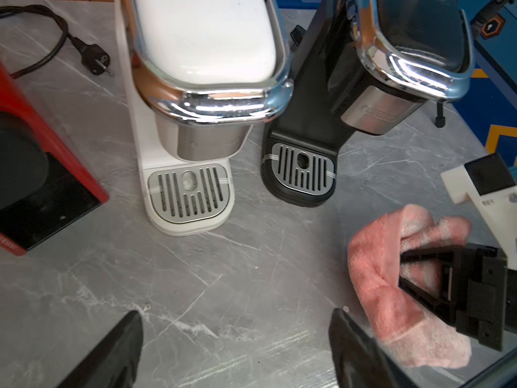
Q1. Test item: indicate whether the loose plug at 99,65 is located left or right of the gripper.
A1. Left.

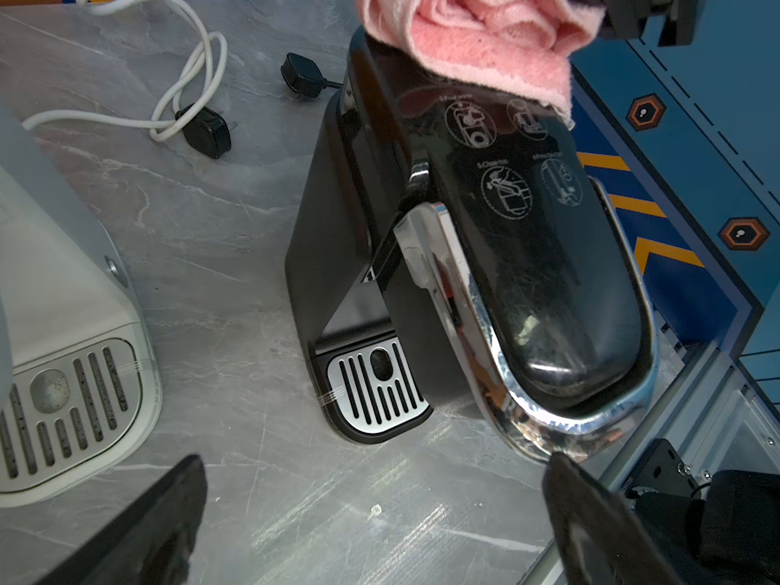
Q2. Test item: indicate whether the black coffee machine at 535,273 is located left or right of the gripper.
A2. Right.

